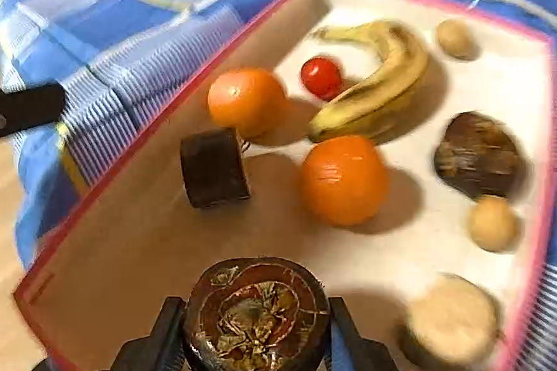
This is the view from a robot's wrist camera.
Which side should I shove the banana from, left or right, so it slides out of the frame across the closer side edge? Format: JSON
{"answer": "left"}
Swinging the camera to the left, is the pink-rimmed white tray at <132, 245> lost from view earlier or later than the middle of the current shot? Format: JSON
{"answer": "later"}
